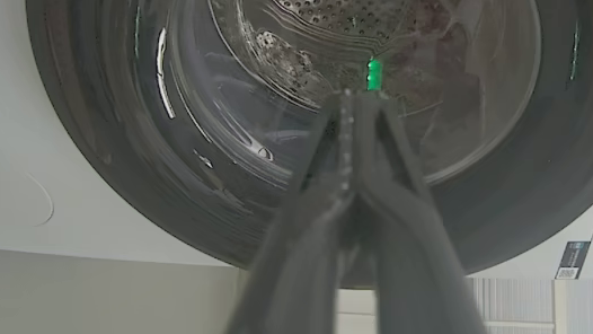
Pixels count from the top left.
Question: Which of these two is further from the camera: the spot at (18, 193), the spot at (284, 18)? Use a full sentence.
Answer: When the spot at (18, 193) and the spot at (284, 18) are compared by camera distance, the farther is the spot at (18, 193).

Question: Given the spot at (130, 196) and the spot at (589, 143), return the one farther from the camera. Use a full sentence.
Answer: In this photo, of the spot at (130, 196) and the spot at (589, 143), the more distant one is the spot at (130, 196).

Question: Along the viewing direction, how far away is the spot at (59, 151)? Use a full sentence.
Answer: The spot at (59, 151) appears at a camera distance of 60.4 cm.

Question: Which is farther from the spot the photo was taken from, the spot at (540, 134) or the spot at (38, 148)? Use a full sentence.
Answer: Seen from the camera, of the spot at (540, 134) and the spot at (38, 148) the further one is the spot at (38, 148).

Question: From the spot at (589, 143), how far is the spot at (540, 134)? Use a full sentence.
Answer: The Euclidean distance from the spot at (589, 143) to the spot at (540, 134) measures 4.0 cm.

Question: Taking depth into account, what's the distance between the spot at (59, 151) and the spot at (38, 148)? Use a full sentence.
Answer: Taking depth into account, the spot at (59, 151) and the spot at (38, 148) are 2.3 cm apart.

